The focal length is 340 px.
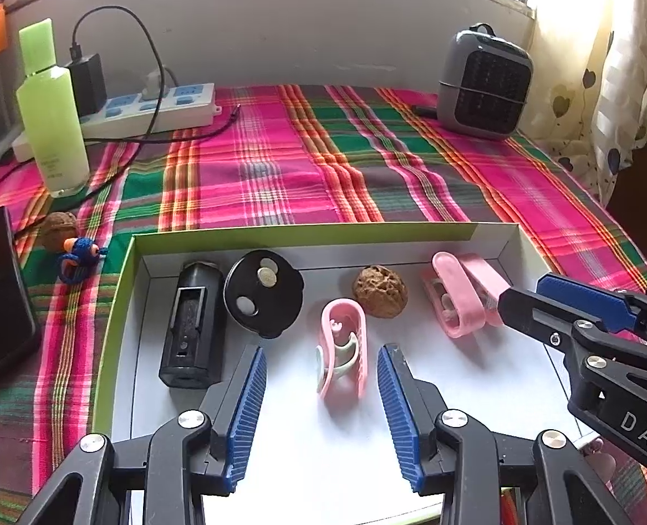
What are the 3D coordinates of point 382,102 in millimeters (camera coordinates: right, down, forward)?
(79, -214, 418)

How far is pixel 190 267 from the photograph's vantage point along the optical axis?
167mm

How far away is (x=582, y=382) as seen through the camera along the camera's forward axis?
74 mm

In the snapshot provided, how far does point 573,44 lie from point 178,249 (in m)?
0.738

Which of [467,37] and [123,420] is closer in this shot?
[123,420]

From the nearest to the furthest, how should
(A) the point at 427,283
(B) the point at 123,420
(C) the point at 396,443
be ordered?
(C) the point at 396,443 < (B) the point at 123,420 < (A) the point at 427,283

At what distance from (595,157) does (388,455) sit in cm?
63.3

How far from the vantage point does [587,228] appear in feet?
0.931

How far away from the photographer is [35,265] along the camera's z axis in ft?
0.588

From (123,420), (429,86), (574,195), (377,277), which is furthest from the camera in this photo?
(429,86)

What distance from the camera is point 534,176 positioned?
34.0cm

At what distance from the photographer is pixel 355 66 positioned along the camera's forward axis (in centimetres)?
49.9

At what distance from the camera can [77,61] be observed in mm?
247

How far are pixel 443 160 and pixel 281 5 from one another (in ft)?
1.124

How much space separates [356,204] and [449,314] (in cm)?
11.2

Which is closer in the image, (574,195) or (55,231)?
(55,231)

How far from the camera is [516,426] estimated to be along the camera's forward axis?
0.477ft

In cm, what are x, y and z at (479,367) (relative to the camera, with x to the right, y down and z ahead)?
(8.6, 5.8, 16.9)

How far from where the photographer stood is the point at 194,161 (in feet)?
0.898

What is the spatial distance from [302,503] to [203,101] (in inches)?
13.88

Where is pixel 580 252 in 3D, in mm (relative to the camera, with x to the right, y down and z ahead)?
(240, -10, 254)

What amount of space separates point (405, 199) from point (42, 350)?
0.914 feet

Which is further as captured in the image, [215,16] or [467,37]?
[215,16]
